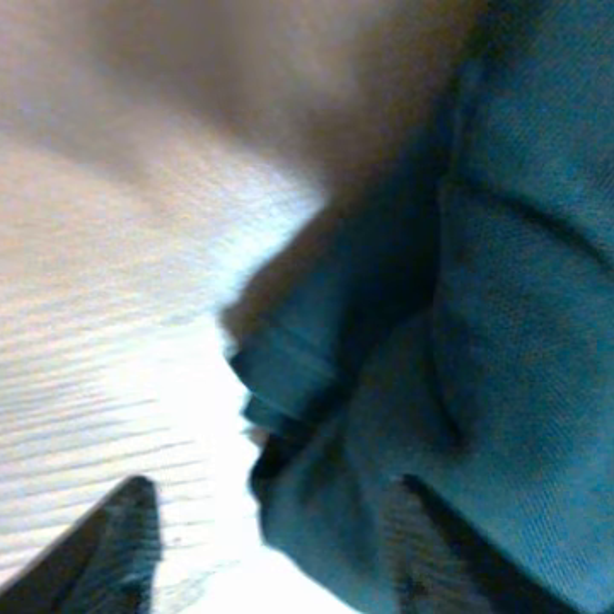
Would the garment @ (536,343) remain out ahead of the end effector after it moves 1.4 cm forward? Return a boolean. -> True
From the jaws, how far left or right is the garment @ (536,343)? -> Looks like 5.8 cm to the right.
